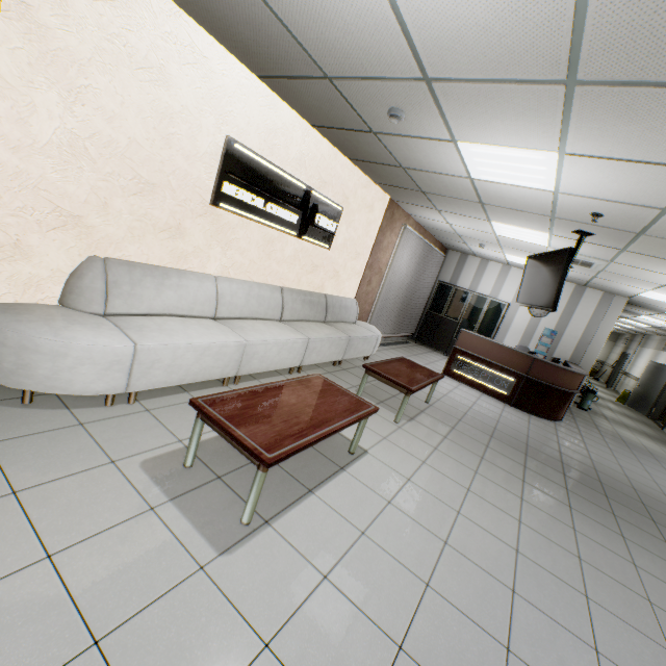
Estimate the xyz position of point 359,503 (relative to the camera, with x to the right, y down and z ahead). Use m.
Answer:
(0.21, 1.37, 2.69)

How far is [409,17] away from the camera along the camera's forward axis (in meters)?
2.06

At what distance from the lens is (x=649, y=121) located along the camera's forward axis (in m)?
2.24

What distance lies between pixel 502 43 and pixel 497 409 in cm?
623

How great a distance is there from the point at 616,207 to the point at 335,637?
4.75m

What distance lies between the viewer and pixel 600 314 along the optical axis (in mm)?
9148

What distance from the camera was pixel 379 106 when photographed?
10.8 ft

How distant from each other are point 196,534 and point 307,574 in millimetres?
695

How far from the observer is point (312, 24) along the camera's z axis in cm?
244

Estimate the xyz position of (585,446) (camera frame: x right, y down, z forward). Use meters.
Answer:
(4.75, 2.15, 6.27)

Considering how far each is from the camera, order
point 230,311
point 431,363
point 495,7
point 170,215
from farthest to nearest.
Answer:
point 431,363
point 230,311
point 170,215
point 495,7

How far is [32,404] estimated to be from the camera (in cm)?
253

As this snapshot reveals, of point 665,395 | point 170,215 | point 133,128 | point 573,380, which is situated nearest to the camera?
point 133,128

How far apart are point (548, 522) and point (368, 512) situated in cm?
208

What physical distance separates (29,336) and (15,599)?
165cm

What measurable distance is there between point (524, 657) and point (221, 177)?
461cm

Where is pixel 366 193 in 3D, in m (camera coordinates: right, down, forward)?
(0.62, -2.58, 6.13)

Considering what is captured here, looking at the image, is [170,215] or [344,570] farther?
[170,215]

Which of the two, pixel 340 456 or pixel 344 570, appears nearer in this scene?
pixel 344 570

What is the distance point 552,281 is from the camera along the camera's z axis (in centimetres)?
468

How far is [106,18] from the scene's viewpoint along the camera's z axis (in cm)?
249

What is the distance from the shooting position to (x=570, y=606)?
7.82 ft

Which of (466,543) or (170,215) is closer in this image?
(466,543)
